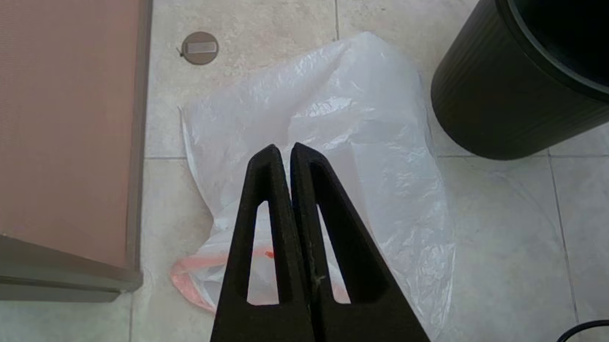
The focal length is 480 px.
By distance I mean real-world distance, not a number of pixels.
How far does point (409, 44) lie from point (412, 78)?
189mm

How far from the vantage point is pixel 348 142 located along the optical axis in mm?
571

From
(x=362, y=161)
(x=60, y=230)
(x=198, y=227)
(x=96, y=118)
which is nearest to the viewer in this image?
(x=60, y=230)

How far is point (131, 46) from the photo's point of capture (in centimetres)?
64.4

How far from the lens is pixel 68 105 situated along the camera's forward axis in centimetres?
41.5

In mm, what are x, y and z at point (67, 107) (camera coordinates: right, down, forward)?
(-216, -58, 415)

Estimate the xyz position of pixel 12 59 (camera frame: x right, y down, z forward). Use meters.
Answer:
(-0.205, -0.079, 0.317)

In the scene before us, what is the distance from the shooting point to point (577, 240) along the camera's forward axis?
735 millimetres

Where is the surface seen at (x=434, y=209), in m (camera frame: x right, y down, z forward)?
(0.157, 0.048, 0.614)

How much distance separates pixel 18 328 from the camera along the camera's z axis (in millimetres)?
597

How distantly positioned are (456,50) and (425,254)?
0.263 meters

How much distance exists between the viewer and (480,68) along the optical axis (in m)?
0.577

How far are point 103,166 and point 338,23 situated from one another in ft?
1.529

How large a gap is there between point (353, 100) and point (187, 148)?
25.0cm

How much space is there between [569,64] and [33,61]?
2.348 feet

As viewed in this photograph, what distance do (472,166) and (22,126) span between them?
24.40 inches

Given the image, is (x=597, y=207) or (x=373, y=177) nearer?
(x=373, y=177)

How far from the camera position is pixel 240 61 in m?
0.769

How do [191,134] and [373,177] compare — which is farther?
[191,134]

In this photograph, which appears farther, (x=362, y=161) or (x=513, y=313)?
(x=513, y=313)

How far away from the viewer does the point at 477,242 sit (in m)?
0.720

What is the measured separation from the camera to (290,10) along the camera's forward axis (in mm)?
806

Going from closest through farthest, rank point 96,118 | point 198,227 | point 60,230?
point 60,230, point 96,118, point 198,227
